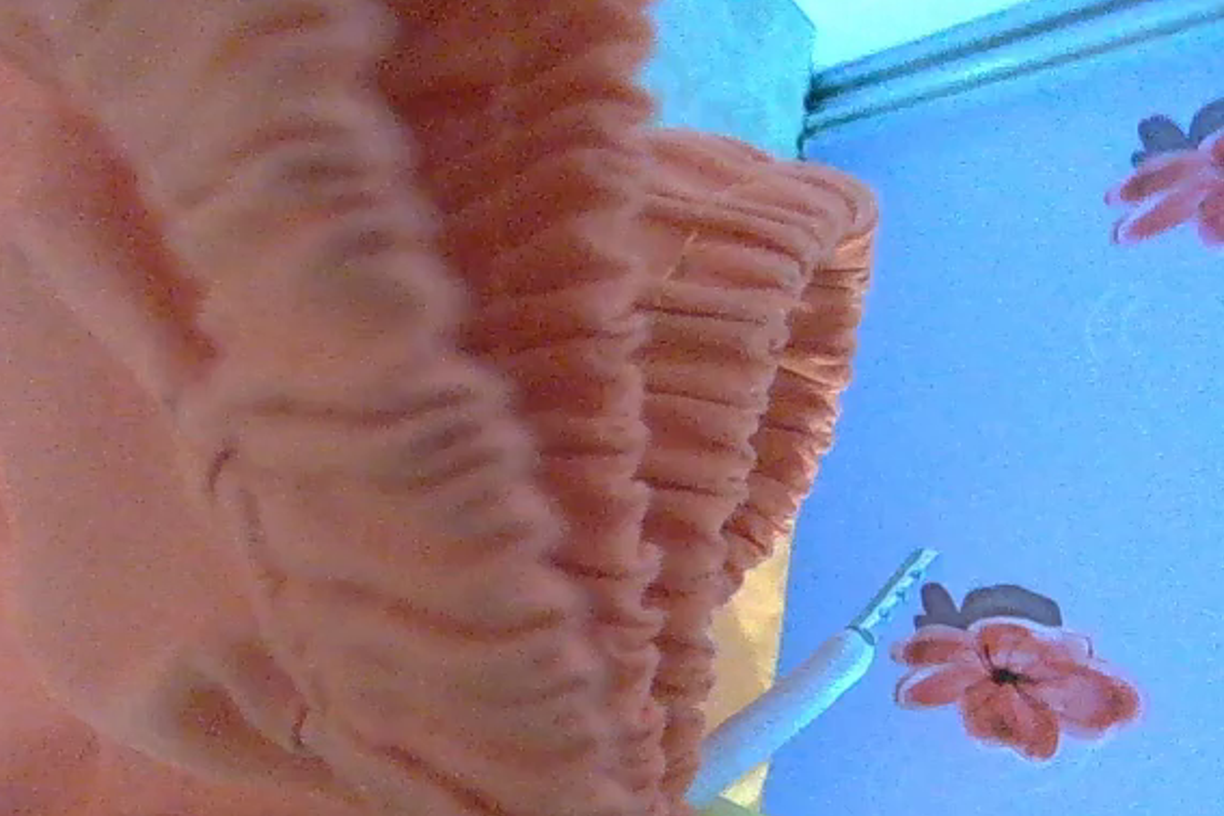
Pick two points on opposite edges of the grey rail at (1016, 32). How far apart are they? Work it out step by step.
Real span ≈ 3.6 cm
Opposite edges: (1010, 10), (1028, 72)
Span in pixels = √((1028 − 1010)² + (72 − 10)²) = 65 px
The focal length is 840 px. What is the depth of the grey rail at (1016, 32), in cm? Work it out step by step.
Distance from the camera = focal length × real span ÷ span in pixels = 840 × 3.6 ÷ 65 = 46.5 cm
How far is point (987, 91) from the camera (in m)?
0.505
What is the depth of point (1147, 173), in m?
0.442
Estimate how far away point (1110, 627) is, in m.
0.410
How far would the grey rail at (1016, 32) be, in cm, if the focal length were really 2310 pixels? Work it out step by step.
Distance from the camera = focal length × real span ÷ span in pixels = 2310 × 3.6 ÷ 65 = 127.9 cm
